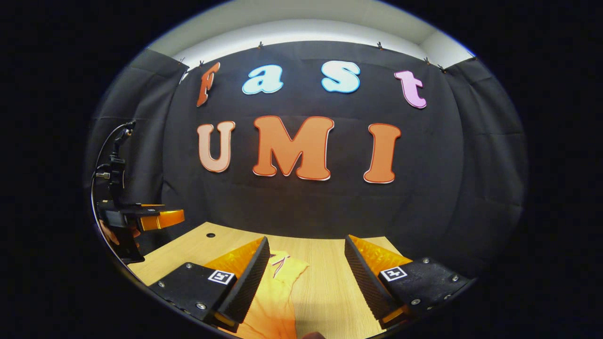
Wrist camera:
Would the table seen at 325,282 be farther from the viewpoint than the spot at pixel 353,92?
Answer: No
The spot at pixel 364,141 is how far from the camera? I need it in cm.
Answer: The depth is 64.3 centimeters.
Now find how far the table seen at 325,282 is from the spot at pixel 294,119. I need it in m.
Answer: roughly 0.769 meters
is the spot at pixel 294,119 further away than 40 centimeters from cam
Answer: Yes
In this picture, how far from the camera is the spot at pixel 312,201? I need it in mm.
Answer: Depth: 706 millimeters.
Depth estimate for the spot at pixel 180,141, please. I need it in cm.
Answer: Looks like 62.5 centimeters.
